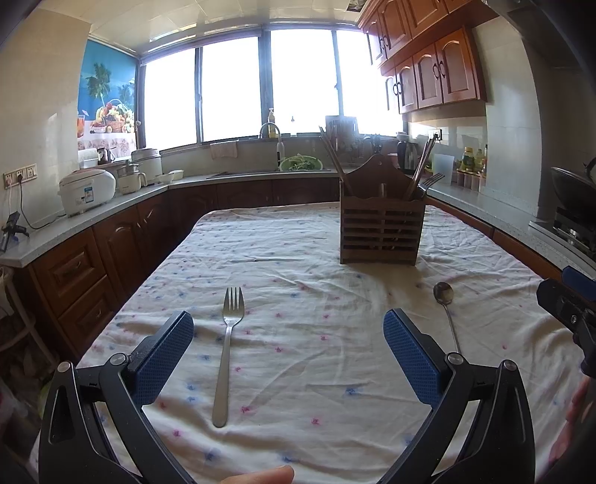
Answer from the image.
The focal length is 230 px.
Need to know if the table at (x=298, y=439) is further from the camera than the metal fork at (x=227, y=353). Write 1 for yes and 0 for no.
0
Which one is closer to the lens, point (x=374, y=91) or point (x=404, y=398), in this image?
point (x=404, y=398)
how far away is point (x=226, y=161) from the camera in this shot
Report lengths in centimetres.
180.2 centimeters
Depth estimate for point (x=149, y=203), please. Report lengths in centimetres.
116.8 centimeters
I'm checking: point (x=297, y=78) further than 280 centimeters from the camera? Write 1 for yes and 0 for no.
0
